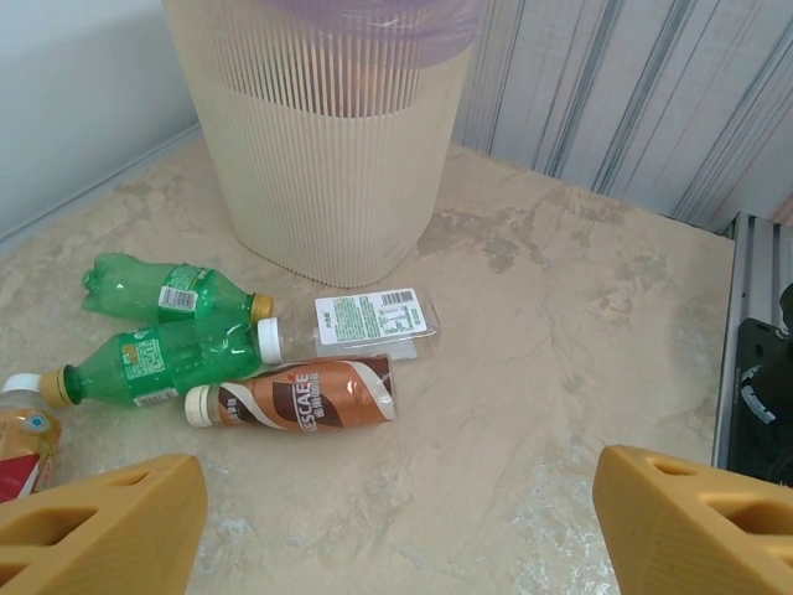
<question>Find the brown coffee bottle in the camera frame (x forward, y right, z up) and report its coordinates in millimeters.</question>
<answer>(360, -70, -77)</answer>
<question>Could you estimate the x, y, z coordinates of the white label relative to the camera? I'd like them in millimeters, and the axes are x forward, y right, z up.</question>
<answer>(426, -22, -25)</answer>
